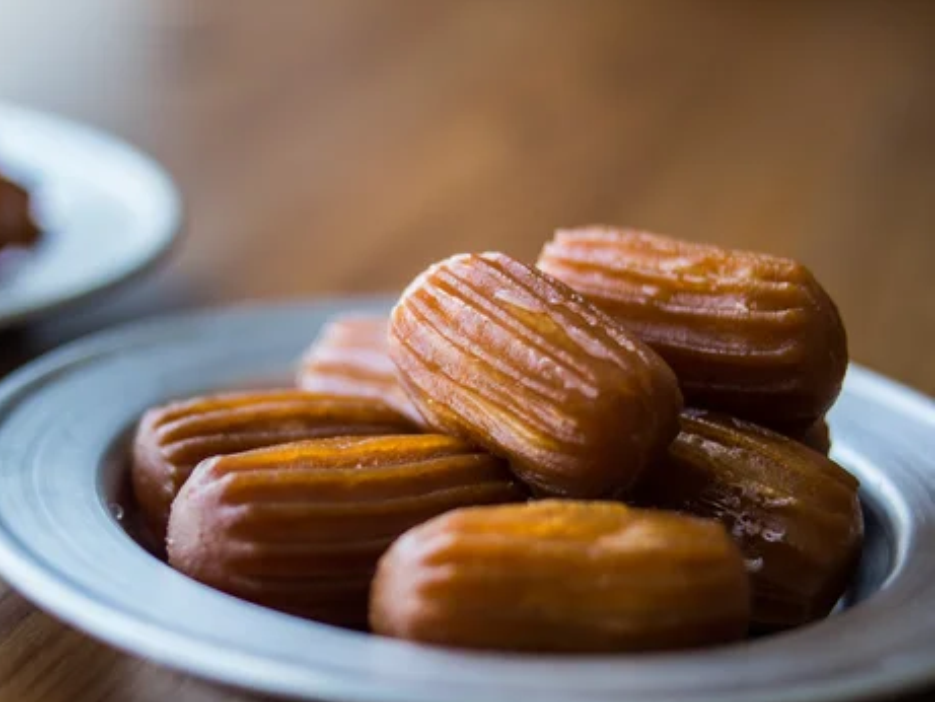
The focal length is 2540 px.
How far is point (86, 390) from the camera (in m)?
0.539
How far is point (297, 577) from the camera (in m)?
0.448
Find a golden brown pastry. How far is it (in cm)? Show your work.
Location: (564, 581)
Endpoints: (374, 581), (747, 581)
Size in the image = 747 - 374 = 373 px
Actual size ≈ 6.2 cm
Distance from the camera = focal length * actual size / size in the image = 2540 * 6.2 / 373 = 42.2 cm
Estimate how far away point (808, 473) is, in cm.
46.5
